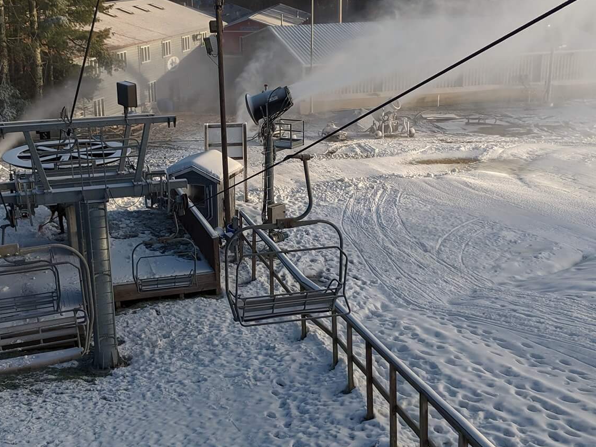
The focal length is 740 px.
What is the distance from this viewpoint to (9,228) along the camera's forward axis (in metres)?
20.1

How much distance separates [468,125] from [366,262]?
22815mm

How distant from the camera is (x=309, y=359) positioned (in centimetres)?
1365

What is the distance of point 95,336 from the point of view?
1413cm

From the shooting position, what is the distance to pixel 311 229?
2136 centimetres

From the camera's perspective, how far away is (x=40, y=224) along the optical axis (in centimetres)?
2116

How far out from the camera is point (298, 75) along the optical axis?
45702mm

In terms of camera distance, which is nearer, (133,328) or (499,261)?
(133,328)

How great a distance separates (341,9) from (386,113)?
2500cm

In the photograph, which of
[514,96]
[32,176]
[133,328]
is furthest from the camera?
[514,96]

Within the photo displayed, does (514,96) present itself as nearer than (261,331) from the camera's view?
No

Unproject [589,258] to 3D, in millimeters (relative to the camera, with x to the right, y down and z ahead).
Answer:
(7386, 885, 19508)

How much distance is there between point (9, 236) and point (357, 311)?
10019 millimetres

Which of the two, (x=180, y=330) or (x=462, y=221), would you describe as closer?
(x=180, y=330)

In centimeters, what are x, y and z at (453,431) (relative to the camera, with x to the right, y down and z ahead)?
(211, 285, 1032)

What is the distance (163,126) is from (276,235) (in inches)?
882

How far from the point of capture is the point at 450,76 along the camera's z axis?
47.0m

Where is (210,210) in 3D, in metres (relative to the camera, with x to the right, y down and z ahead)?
(-2.42, -0.36, 20.20)

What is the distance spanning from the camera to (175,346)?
49.8 feet

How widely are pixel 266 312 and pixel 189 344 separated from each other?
5.36 metres

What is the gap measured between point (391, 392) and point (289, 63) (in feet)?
127

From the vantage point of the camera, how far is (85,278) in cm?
1350

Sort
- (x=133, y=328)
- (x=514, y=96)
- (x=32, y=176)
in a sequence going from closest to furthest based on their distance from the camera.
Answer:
(x=32, y=176)
(x=133, y=328)
(x=514, y=96)
